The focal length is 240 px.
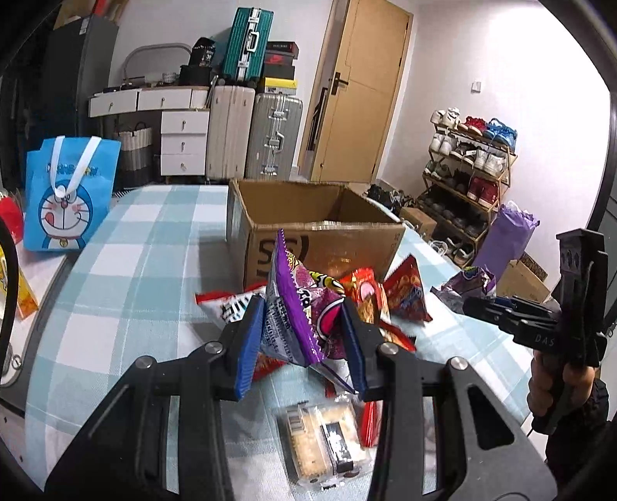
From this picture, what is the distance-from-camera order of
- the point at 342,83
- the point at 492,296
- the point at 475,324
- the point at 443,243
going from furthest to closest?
the point at 342,83, the point at 443,243, the point at 475,324, the point at 492,296

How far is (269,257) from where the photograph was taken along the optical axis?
25.7 cm

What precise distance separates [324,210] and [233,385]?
1.337 feet

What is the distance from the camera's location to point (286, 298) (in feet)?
0.405

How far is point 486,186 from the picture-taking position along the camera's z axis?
1287 millimetres

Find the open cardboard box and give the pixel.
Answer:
(317, 219)

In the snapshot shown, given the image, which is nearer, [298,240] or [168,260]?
[298,240]

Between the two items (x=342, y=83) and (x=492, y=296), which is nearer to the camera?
(x=492, y=296)

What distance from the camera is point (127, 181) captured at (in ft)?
4.779

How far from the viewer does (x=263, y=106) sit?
1.514 metres

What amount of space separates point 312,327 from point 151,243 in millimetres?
361

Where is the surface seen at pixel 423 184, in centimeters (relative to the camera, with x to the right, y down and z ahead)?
(114.8, -64.2, 211.1)

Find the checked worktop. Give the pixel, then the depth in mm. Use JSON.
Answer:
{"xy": [134, 269], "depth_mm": 293}

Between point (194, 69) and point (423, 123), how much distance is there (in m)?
2.157

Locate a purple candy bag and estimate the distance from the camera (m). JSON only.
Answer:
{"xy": [297, 308], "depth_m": 0.121}

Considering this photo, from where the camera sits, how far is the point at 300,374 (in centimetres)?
23.5

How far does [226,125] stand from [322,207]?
150.7cm

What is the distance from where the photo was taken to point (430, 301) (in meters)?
0.380

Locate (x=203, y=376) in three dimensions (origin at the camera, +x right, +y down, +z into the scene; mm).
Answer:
(-33, 40, 63)

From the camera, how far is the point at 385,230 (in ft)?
1.000
